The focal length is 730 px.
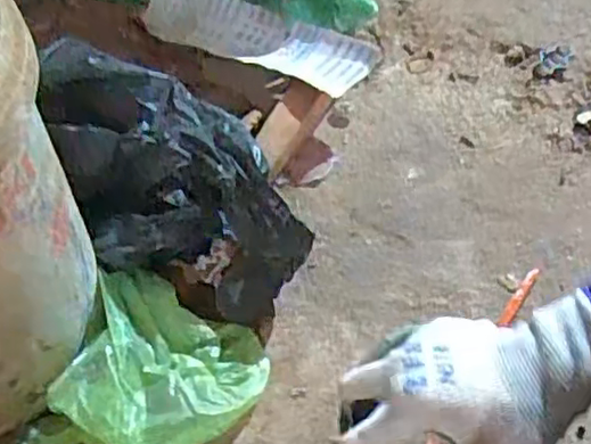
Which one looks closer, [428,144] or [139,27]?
[428,144]

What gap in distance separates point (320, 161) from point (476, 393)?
22.61 inches

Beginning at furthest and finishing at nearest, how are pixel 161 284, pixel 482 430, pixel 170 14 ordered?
pixel 170 14 → pixel 161 284 → pixel 482 430

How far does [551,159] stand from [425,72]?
0.727 feet

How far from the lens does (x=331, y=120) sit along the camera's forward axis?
928mm

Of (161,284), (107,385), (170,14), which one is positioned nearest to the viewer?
(107,385)

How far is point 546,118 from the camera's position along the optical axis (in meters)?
0.923

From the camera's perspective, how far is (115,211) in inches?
28.94

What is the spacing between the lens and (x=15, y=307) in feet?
1.961

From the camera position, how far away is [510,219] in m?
0.813

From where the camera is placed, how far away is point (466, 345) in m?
0.376

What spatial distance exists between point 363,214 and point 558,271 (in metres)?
0.225

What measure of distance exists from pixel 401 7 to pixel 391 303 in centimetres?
51.0

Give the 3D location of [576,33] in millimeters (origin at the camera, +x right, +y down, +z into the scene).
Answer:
(399, -268, 1019)

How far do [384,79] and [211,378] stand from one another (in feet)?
1.662

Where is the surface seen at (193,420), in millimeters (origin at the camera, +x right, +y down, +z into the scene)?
(-83, 165, 613)

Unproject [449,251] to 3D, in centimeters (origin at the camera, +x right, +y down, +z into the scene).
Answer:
(16.9, 3.2, 79.2)

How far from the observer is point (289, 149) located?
86.6 centimetres

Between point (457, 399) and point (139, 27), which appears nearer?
point (457, 399)

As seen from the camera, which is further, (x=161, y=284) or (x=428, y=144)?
(x=428, y=144)

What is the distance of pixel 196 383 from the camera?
2.103ft

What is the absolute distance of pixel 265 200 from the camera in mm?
673

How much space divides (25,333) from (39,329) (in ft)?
0.048
